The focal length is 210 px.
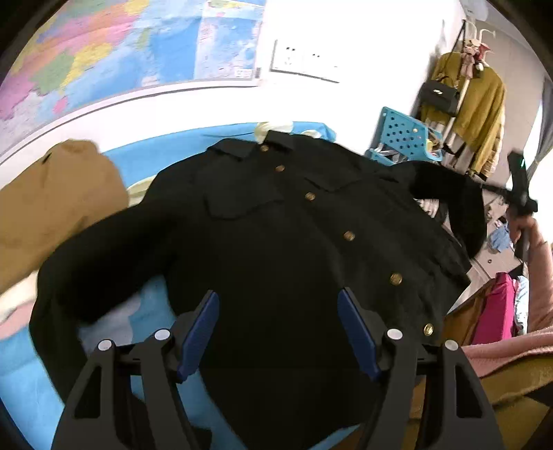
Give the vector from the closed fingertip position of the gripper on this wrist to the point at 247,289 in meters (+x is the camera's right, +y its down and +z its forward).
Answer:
(-0.026, 0.012, 0.061)

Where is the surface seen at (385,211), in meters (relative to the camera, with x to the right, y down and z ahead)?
(0.175, -0.044, 0.310)

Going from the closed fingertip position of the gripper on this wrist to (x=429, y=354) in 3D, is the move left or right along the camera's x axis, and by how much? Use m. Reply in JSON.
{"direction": "right", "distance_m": 0.063}

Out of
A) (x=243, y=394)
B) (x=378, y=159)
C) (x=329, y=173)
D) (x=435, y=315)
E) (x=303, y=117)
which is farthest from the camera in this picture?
(x=378, y=159)

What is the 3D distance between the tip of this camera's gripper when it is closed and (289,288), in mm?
69

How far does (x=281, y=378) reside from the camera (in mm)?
141

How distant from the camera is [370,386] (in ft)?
0.451

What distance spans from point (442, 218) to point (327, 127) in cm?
102.0

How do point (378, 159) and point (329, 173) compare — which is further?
point (378, 159)

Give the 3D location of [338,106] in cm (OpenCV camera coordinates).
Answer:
(20.3, -43.3, 57.9)

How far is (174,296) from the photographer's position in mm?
177

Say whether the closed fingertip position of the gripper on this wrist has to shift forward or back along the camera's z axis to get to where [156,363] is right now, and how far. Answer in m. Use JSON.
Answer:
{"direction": "back", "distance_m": 0.076}

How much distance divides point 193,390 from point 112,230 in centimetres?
14.9

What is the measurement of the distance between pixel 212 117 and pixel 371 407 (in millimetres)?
540

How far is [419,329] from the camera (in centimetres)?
17.9

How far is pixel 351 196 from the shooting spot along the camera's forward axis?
1.060 feet

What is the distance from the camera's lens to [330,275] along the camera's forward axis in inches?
8.36

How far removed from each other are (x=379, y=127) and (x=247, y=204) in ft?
2.738

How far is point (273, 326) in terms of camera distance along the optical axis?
170mm

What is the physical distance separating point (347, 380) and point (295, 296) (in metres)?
0.092

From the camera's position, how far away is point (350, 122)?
2.180 ft

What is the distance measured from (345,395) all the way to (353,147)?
868mm

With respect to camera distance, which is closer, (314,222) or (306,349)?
(306,349)

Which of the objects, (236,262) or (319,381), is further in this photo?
(236,262)

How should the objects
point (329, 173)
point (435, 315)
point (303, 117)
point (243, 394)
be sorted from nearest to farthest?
point (243, 394) < point (435, 315) < point (329, 173) < point (303, 117)

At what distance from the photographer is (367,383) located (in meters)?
0.140

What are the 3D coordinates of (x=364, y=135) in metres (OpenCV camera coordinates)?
(0.370, -0.438, 0.768)
